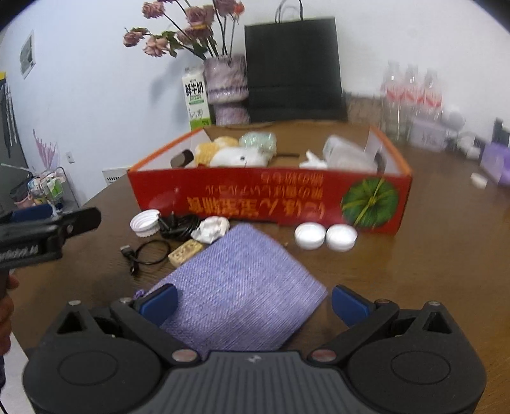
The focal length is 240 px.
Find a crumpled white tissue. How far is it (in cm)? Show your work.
Location: (211, 229)
Edge pixels: (194, 239), (227, 219)
Apparent span = √((227 − 194)² + (239 − 219)²) = 39 px
Real span ≈ 4.1 cm
Distance = focal length × real span ÷ apparent span = 240 × 4.1 ÷ 39 = 25.2 cm
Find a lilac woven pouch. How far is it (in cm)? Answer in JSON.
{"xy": [242, 287], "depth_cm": 16.0}
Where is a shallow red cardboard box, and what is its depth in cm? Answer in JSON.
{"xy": [255, 201], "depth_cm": 24.4}
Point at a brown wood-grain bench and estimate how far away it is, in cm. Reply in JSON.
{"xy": [446, 255], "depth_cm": 19.0}
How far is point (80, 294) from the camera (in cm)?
20.3
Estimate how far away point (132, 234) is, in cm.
28.2
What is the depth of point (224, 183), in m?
0.238
